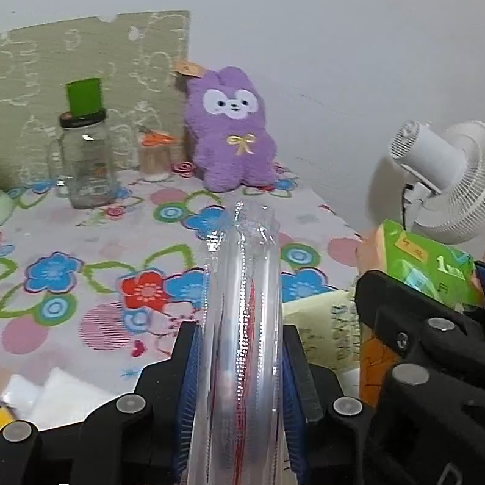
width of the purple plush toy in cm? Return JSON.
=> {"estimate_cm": 12.5}
